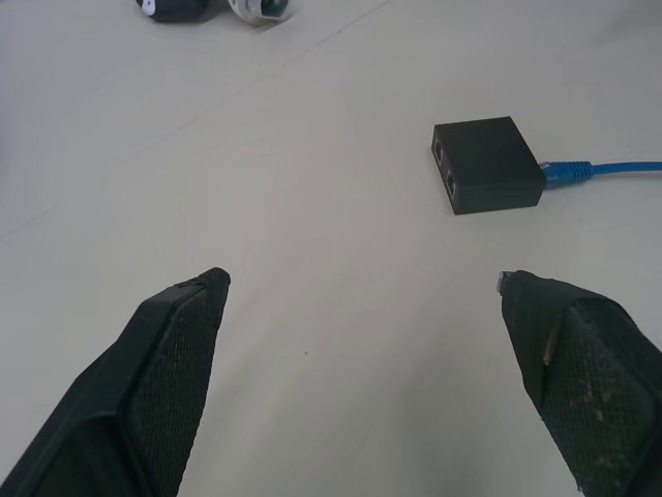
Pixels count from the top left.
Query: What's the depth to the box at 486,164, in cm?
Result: 21.2 cm.
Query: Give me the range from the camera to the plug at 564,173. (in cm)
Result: 21.5 cm.
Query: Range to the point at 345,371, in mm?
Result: 158 mm.
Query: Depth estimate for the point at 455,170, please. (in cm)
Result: 21.1 cm.
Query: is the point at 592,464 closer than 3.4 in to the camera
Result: Yes.
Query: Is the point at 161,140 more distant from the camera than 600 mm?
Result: No.
